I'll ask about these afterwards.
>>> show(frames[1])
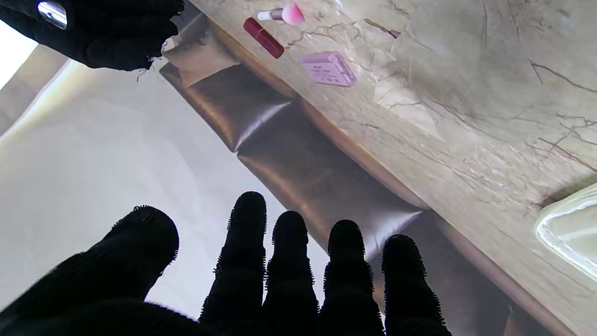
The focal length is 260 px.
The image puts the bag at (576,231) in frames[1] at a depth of 8.8 in.
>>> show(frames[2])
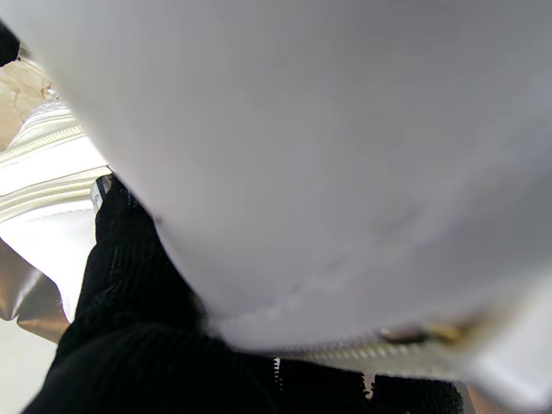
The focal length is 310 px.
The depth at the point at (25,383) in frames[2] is 14.7 in.
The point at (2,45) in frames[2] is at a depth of 6.1 in.
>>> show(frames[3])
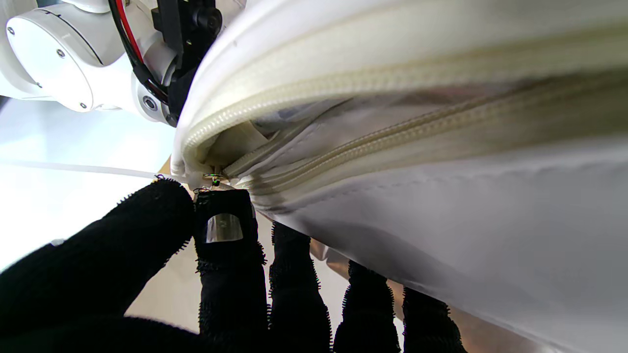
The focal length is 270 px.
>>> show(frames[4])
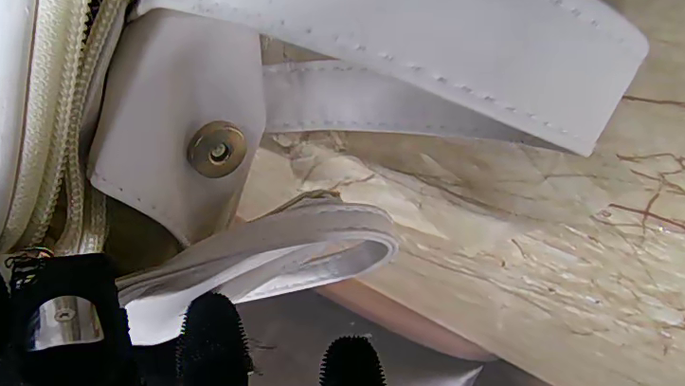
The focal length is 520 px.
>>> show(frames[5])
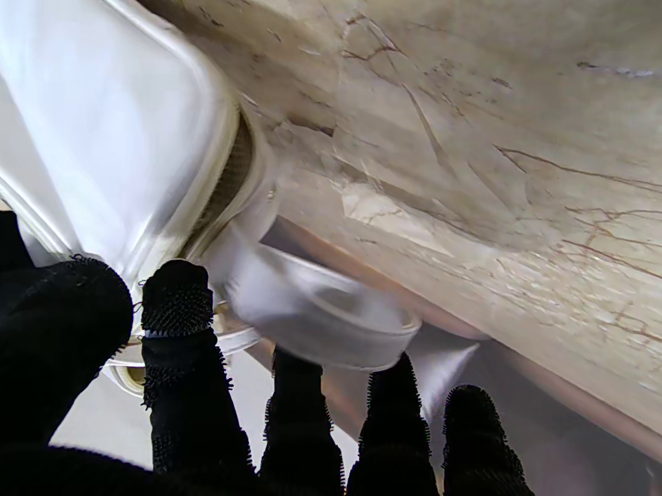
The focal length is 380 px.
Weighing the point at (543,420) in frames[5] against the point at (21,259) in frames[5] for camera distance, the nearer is the point at (21,259) in frames[5].
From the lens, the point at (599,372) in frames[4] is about 14.9 in away.
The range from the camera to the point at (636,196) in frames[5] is 4.9 in.
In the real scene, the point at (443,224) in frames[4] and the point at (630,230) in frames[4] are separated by 3.7 in, point to point.
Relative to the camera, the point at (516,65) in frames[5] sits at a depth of 4.2 in.
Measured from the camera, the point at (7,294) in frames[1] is 24.2 in away.
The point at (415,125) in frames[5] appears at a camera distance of 6.3 in.
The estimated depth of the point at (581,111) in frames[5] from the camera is 4.3 in.
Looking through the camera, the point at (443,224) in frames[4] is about 11.0 in away.
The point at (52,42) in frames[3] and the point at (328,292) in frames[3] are 20.3 in apart.
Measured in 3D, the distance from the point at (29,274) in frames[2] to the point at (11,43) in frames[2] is 17.5 in.
